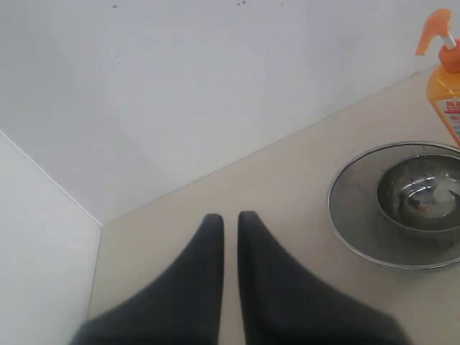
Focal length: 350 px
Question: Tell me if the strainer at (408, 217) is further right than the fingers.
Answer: Yes.

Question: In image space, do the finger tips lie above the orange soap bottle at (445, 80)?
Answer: No.

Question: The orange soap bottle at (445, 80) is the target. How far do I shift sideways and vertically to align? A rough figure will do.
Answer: 254mm to the right and 9mm up should do it.

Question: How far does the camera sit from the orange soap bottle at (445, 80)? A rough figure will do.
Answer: It's 420mm away.

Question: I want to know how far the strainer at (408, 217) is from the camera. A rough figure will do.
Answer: Roughly 489mm from the viewpoint.

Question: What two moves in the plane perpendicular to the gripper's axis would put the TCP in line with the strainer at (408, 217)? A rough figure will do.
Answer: The sideways and vertical offset from the gripper's axis to the strainer at (408, 217) is 245mm to the right and 178mm down.

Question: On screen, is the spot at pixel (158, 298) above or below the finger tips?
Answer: The spot at pixel (158, 298) appears below the finger tips in the image.

